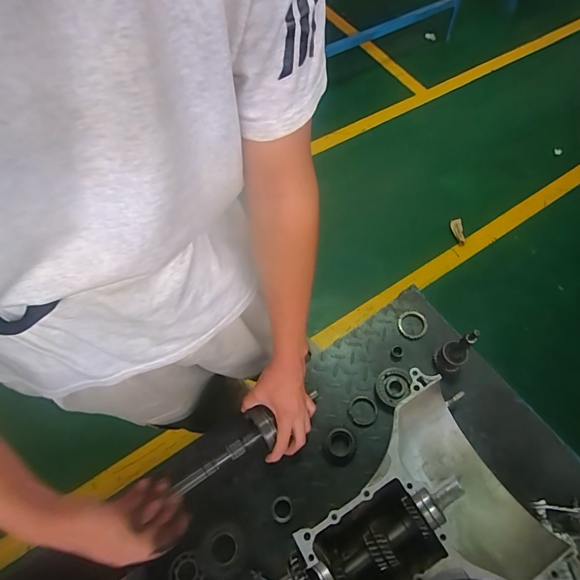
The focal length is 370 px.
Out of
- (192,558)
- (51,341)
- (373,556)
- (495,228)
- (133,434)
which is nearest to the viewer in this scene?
(51,341)

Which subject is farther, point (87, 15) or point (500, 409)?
point (500, 409)

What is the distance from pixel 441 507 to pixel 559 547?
0.505 feet

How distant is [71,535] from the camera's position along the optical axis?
0.382 metres

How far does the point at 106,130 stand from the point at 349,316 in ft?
4.205

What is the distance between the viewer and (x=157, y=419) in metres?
0.675

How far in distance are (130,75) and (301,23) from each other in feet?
0.442

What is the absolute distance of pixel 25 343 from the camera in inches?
16.04

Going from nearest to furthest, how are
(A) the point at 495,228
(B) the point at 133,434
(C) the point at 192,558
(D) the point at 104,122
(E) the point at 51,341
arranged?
(D) the point at 104,122 → (E) the point at 51,341 → (C) the point at 192,558 → (B) the point at 133,434 → (A) the point at 495,228

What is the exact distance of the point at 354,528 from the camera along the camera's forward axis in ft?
1.793

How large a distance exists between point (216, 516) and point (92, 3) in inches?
24.37

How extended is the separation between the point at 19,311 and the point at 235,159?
0.251 m

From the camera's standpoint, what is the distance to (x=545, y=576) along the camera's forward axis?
412 millimetres

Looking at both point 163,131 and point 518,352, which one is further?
point 518,352

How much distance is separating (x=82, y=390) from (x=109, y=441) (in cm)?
94.2

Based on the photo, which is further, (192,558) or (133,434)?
(133,434)

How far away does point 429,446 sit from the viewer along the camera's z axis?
592 mm

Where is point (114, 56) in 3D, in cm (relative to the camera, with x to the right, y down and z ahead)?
(-9.9, -13.4, 22.8)

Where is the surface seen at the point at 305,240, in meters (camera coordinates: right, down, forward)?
(0.021, -0.056, 0.432)

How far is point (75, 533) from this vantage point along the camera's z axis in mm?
383

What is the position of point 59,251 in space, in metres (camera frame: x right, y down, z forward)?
(-0.187, -0.031, 0.325)

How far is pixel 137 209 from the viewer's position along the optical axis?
0.992 feet

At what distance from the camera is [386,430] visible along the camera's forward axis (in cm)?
63.0
